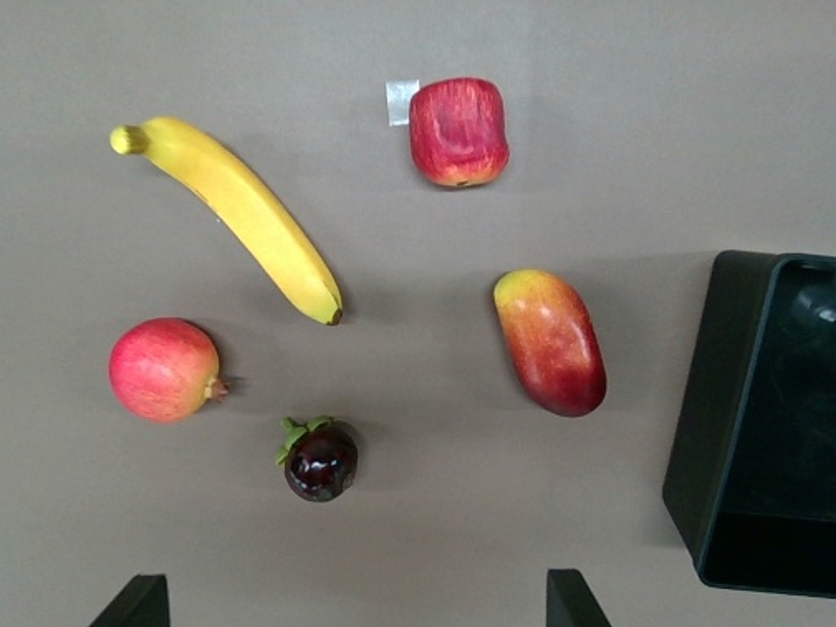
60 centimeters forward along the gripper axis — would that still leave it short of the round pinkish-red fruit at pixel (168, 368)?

no

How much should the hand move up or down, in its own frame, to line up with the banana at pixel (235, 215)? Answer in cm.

12.8 centimeters up

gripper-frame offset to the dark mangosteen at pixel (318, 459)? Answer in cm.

5.5 centimeters to the left, 5.5 centimeters down and 32.7 centimeters forward

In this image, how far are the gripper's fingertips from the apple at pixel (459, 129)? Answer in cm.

about 32.8 centimeters

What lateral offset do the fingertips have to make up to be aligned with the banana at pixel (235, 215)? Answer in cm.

11.0 centimeters to the left

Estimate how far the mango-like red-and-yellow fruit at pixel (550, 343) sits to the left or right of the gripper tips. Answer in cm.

11.5 centimeters to the right

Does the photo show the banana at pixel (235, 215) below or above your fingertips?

above

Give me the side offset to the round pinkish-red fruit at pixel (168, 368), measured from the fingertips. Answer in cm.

15.9 centimeters to the left

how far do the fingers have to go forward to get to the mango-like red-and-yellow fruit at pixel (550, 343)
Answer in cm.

about 29.8 centimeters

